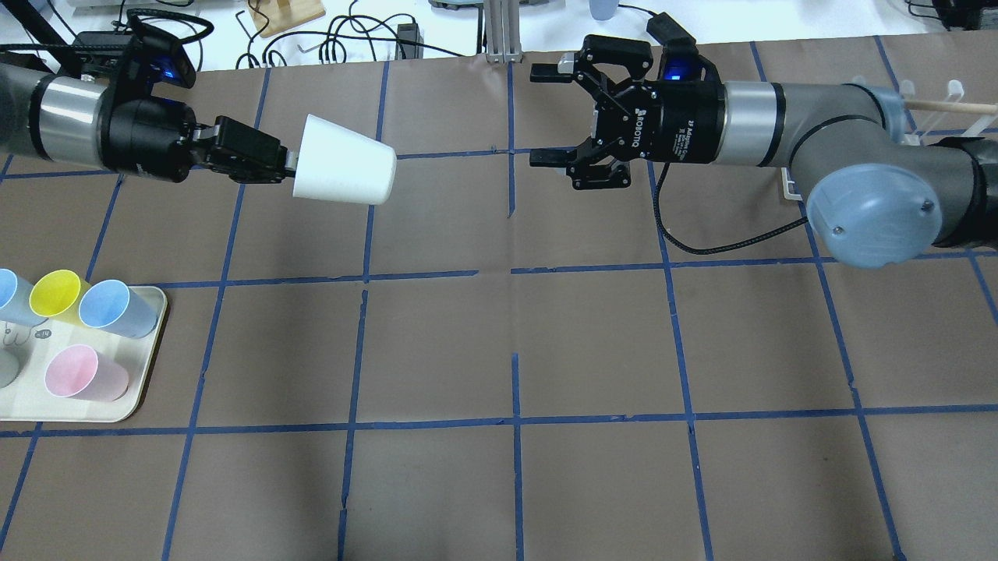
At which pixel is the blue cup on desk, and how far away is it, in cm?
(602, 10), 118.7 cm
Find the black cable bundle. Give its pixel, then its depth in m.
(352, 17), 1.247 m
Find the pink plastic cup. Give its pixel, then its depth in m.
(79, 372), 0.813 m
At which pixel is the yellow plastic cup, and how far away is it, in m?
(57, 294), 0.857 m
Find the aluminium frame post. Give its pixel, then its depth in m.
(502, 16), 0.970 m
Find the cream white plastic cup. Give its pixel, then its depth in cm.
(11, 357), 85.5 cm
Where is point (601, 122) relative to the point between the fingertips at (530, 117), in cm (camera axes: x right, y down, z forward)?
6.5, 1.0, -1.6
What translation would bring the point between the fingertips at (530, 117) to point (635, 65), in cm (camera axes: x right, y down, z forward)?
8.5, -2.6, -6.2
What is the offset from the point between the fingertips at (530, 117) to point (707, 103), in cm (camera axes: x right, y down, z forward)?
15.0, 0.4, -5.3
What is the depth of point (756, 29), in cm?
117.3
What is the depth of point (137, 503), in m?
0.77
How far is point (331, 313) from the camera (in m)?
0.87
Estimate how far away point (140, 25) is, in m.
0.46
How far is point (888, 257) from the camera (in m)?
0.40
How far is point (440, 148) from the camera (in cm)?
99.4
